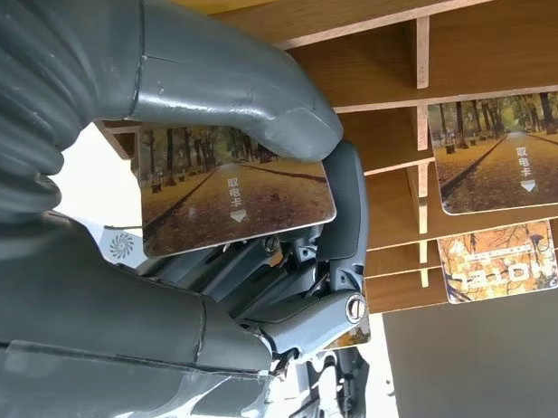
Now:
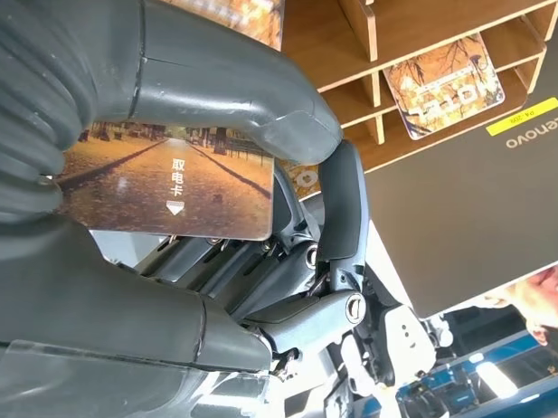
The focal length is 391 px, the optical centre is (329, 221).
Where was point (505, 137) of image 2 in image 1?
hidden
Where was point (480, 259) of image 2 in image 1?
[482, 395]
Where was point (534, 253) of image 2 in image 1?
[542, 408]
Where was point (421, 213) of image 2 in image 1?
[433, 324]
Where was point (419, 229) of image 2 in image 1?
[426, 341]
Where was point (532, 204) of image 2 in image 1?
[551, 351]
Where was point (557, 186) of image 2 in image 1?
out of view
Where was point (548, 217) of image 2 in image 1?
out of view
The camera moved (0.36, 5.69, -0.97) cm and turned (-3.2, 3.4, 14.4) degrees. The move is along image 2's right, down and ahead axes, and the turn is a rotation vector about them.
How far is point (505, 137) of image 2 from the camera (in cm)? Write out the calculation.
Same point in image 1: hidden, so can't triangulate
Estimated depth ~ 37.9 cm
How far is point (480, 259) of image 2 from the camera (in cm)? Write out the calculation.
Same point in image 1: (482, 395)
Lens distortion: small
Corrected for the turn = (482, 395) rotated by (3.2, -3.4, -14.4) degrees = (487, 328)
Disparity in y = 328 - 259 = 69 px
Pixels from centre = 328 - 221 = 107 px
Depth = (focal length * move down - pixels from centre * move ahead) / disparity = (391 * 5.69 - 107 * (-0.97)) / 69 = (2224.79 - (-103.79)) / 69 = 2328.58 / 69 = 33.7 cm
